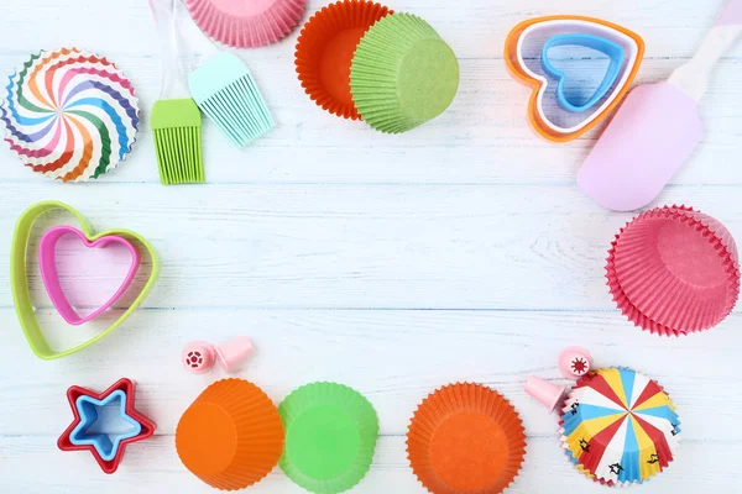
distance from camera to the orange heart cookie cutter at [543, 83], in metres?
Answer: Estimated at 0.597 metres.
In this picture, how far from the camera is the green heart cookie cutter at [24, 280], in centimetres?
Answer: I'd say 62.8 centimetres.
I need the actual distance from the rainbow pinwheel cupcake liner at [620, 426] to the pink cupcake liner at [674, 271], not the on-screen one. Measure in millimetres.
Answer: It's about 95 millimetres.
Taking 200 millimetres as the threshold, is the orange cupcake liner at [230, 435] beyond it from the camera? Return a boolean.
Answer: true
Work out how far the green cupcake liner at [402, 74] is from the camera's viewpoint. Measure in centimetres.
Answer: Roughly 57.4 centimetres.
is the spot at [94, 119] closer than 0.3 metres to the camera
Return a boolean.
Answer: false
